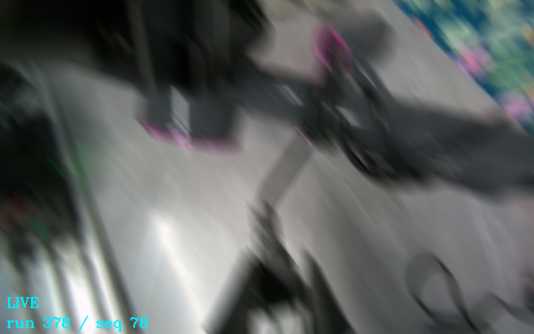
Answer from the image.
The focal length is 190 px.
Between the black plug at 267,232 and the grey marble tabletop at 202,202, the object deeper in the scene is the grey marble tabletop.
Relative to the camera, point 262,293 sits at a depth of 76 millimetres.
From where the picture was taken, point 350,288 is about 257 millimetres away.
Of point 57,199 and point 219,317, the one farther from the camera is point 57,199.
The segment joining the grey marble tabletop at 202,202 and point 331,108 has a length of 235 millimetres.
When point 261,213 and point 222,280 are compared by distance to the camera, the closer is point 261,213.
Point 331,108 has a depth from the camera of 103 millimetres.
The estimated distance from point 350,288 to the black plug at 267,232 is 242 millimetres.
